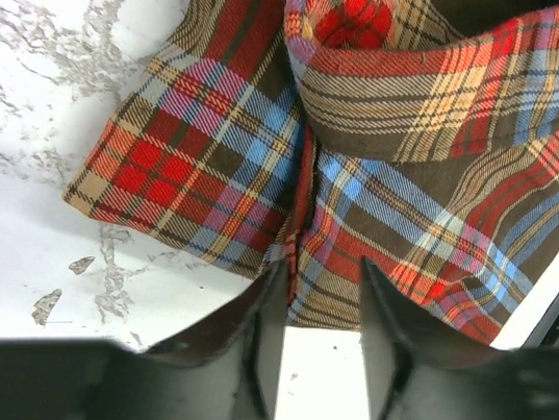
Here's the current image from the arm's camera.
What's the approach distance from the fingertips to the cloth at <426, 122> (centimeters)? Tell me briefly.
3.3 centimetres more.
Would the tool's pointing direction hit within 4 centimetres of the cloth at <426, 122>? Yes or no?
No.
